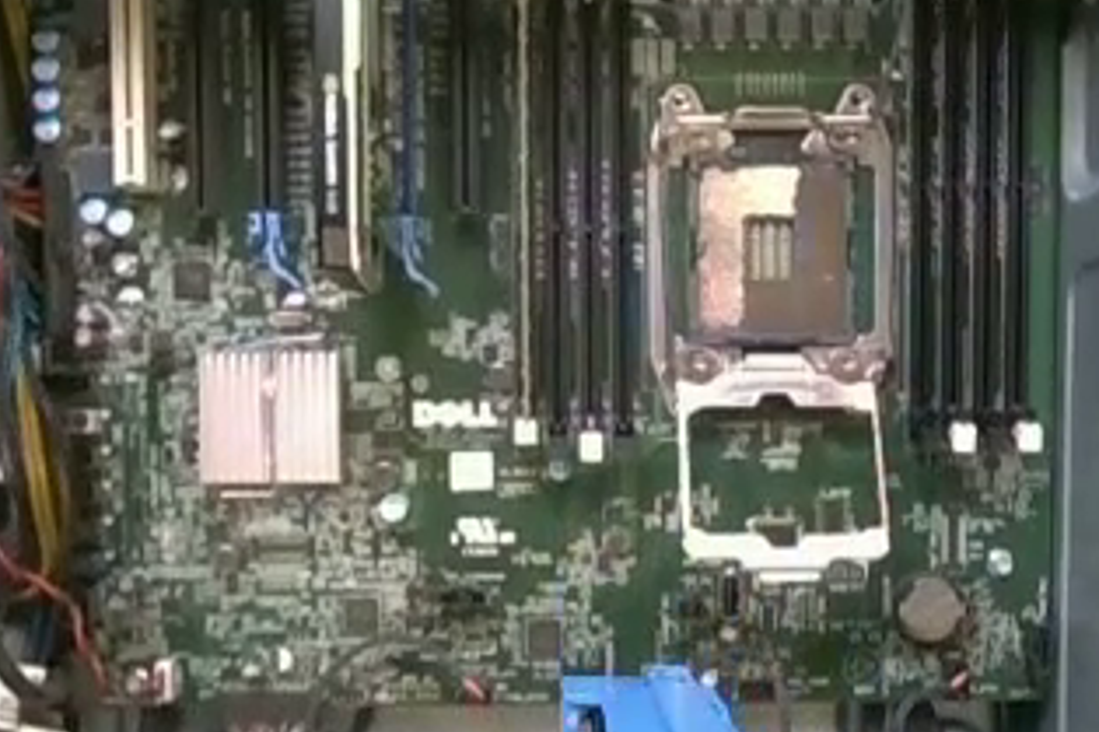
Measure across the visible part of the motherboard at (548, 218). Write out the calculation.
True size ~ 31.5 cm
Edge pixels: (51, 222), (1052, 215)
Size in the image = sqrt((1052 - 51)**2 + (222 - 215)**2) = 1001 px
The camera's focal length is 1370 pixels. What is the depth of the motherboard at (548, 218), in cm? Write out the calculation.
Distance = focal length * true size / size in the image = 1370 * 31.5 / 1001 = 43.1 cm
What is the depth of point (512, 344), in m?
0.43
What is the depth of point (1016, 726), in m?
0.46
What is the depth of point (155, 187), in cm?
42.5
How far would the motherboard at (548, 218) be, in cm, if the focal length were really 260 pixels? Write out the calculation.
Distance = focal length * true size / size in the image = 260 * 31.5 / 1001 = 8.2 cm
